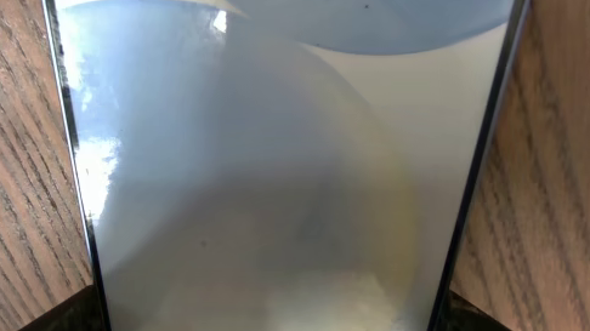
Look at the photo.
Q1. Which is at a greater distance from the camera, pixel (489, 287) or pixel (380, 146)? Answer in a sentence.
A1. From the camera's viewpoint, the farther of pixel (489, 287) and pixel (380, 146) is pixel (489, 287).

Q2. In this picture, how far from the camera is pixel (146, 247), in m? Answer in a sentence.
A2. The camera sees pixel (146, 247) at a depth of 0.078 metres.

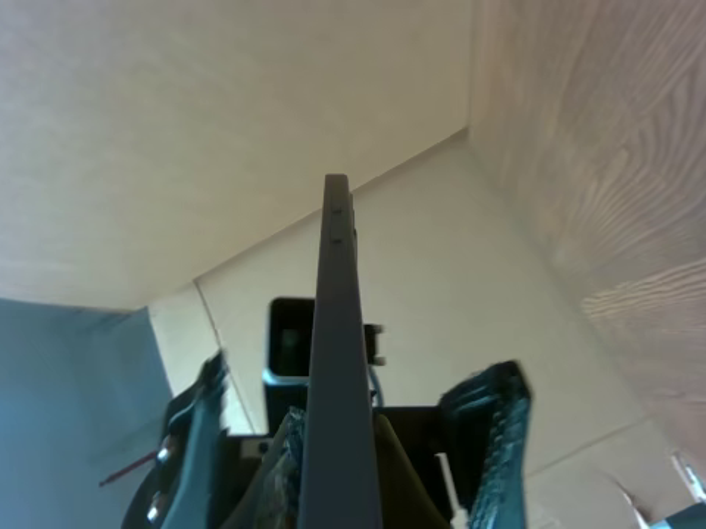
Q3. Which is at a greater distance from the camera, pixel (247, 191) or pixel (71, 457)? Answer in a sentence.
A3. From the camera's viewpoint, the farther of pixel (247, 191) and pixel (71, 457) is pixel (71, 457).

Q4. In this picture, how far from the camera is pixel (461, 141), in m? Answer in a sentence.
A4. The camera sees pixel (461, 141) at a depth of 0.940 metres.

